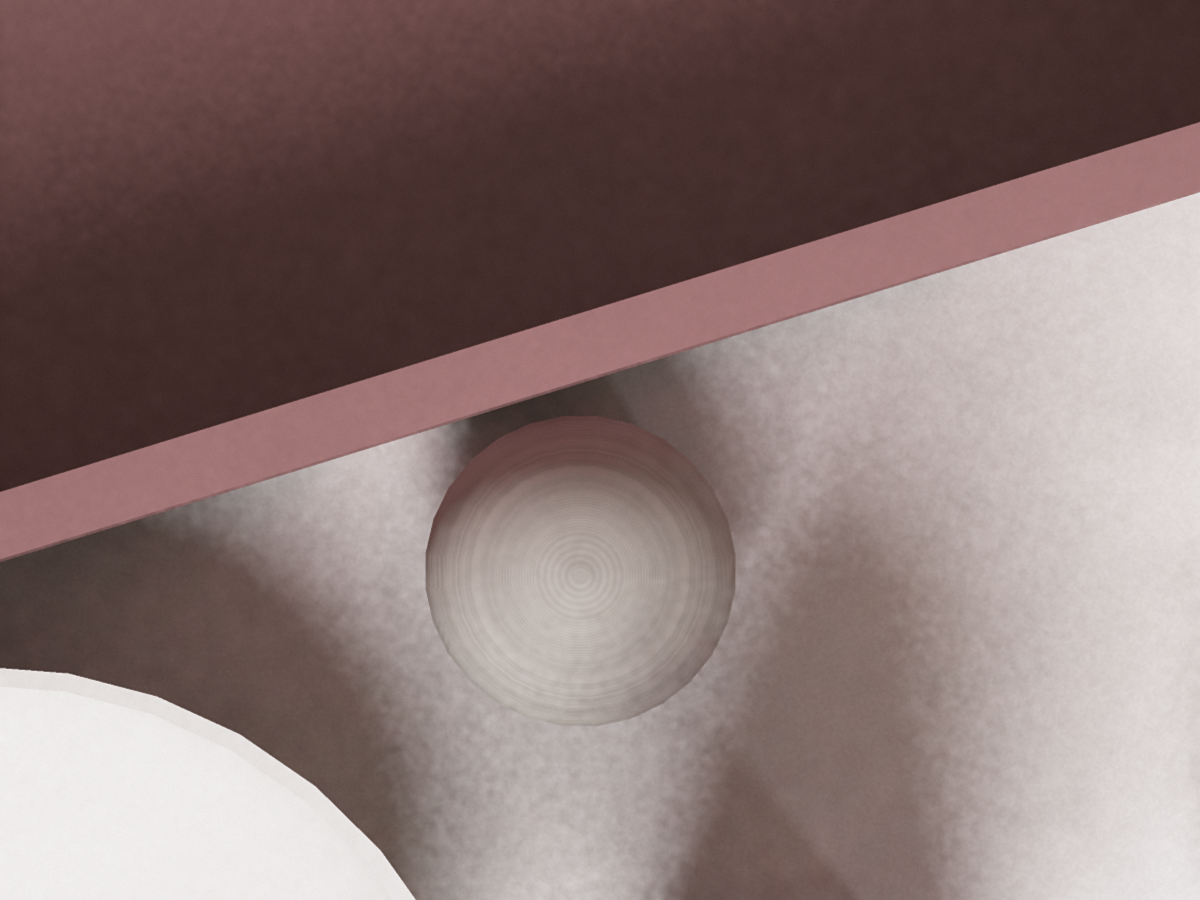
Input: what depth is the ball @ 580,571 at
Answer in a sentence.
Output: The ball @ 580,571 sits 74.6cm from the camera.
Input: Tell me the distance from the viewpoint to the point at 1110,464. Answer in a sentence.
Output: The depth of the point at 1110,464 is 79.9cm.
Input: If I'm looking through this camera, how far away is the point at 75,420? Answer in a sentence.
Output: The point at 75,420 has a depth from the camera of 79.6cm.
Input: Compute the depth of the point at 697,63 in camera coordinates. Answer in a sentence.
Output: Seen from the camera, the point at 697,63 lies at a depth of 79.5cm.
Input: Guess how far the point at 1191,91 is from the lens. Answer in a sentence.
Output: The estimated depth of the point at 1191,91 from the camera is 79.5cm.
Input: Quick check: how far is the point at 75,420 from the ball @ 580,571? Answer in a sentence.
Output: The vector from the point at 75,420 to the ball @ 580,571 has a length of 10.5cm.
